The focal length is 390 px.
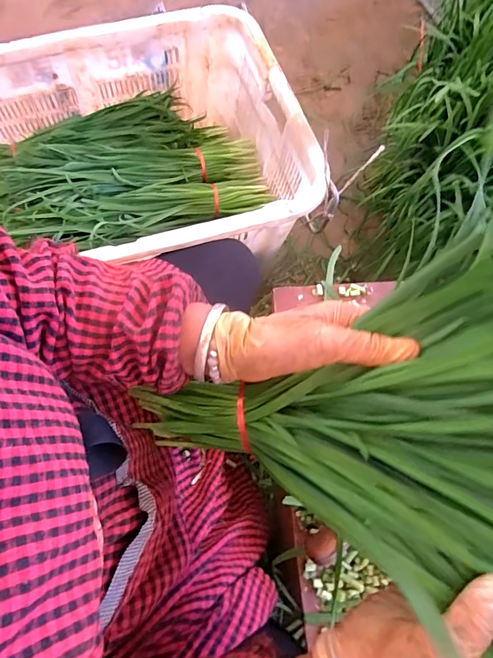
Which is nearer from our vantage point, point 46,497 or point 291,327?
point 46,497

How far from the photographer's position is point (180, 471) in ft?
1.723

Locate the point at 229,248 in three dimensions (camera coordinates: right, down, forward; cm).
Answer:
(-3.3, -13.0, 60.8)

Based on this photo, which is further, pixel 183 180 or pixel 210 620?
pixel 183 180

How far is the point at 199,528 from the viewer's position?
461 mm

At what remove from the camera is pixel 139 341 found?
290 mm

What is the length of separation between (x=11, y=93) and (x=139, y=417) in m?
0.739

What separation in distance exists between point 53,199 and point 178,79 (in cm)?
40.3

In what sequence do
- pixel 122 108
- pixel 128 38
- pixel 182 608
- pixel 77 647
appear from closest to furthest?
1. pixel 77 647
2. pixel 182 608
3. pixel 128 38
4. pixel 122 108

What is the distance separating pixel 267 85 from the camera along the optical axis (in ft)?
2.424

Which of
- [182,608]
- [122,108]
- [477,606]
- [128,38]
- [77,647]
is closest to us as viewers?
[77,647]

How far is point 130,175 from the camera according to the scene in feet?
2.442

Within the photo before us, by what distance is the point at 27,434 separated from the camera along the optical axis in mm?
224

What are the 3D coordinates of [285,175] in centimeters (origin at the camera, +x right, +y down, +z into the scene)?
(6.7, -29.3, 74.2)

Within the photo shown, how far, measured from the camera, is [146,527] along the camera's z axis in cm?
33.4

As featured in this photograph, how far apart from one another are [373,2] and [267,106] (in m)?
1.002

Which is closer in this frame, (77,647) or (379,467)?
(77,647)

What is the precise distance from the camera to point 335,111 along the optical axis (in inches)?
46.37

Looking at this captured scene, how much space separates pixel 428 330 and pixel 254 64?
700 mm

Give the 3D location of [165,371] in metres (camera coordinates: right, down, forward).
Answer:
(-0.066, 0.031, 0.303)

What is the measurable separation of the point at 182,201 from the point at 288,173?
207 millimetres

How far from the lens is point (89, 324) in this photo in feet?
1.000

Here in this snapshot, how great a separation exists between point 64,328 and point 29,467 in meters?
0.115
